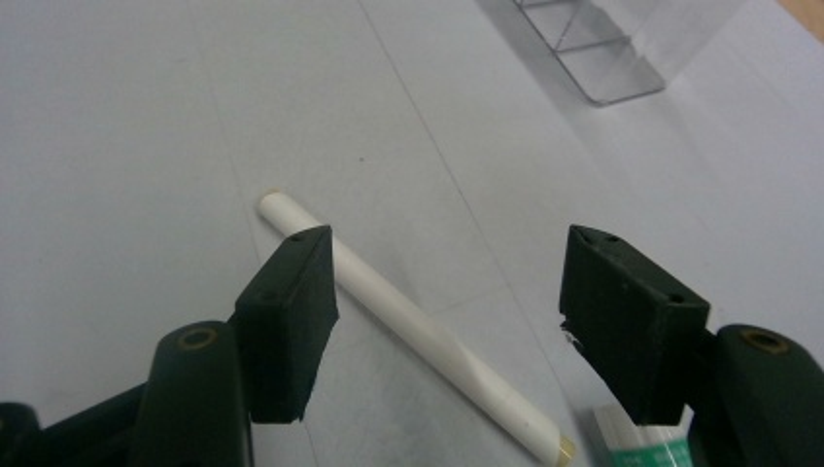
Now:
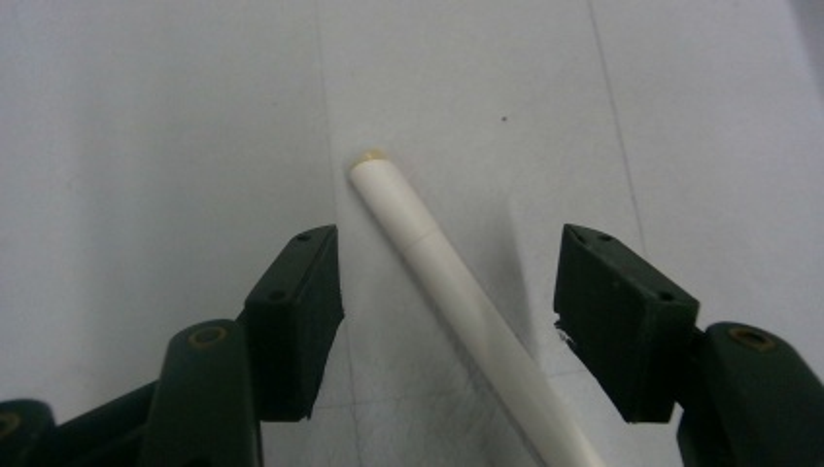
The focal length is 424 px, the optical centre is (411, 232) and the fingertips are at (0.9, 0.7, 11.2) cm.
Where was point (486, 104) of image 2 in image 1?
[348, 152]
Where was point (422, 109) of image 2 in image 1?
[304, 162]
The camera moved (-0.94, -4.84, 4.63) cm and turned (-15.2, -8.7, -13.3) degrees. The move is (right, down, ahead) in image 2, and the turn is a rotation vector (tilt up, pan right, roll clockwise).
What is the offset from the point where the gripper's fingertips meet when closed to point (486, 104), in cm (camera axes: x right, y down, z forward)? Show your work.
Same point in image 1: (348, 152)
Lens distortion: small
Corrected for the turn = (348, 152) rotated by (15.2, 8.7, 13.3) degrees = (445, 22)
Shift in y = 22 - 104 = -82 px
Pixels from centre = 22 - 232 = -210 px
Depth = (focal length * move down - pixels from centre * move ahead) / shift = (424 * (-4.84) - (-210) * 4.63) / (-82) = (-2052.16 - (-972.3)) / (-82) = -1079.86 / (-82) = 13.2 cm
Right of the camera = (x - centre x) * depth / focal length = (486 - 411) * 13.2 / 424 = 2.3 cm
Down from the camera = (y - centre y) * depth / focal length = (104 - 232) * 13.2 / 424 = -4.0 cm
From the fingertips = (right, down, depth) - fingertips = (2.3, -4.0, 13.2) - (0.9, 0.7, 11.2) = (1.4, -4.7, 2.0) cm
Between the fingers? no
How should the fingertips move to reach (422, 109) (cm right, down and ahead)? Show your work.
Same point in image 1: (304, 162)
Lens distortion: small
Corrected for the turn = (304, 162) rotated by (15.2, 8.7, 13.3) degrees = (397, 25)
Shift in y = 25 - 109 = -84 px
Pixels from centre = 25 - 232 = -207 px
Depth = (focal length * move down - pixels from centre * move ahead) / shift = (424 * (-4.84) - (-207) * 4.63) / (-84) = (-2052.16 - (-958.41)) / (-84) = -1093.75 / (-84) = 13.0 cm
Right of the camera = (x - centre x) * depth / focal length = (422 - 411) * 13.0 / 424 = 0.3 cm
Down from the camera = (y - centre y) * depth / focal length = (109 - 232) * 13.0 / 424 = -3.8 cm
From the fingertips = (right, down, depth) - fingertips = (0.3, -3.8, 13.0) - (0.9, 0.7, 11.2) = (-0.6, -4.5, 1.8) cm
Between the fingers? no
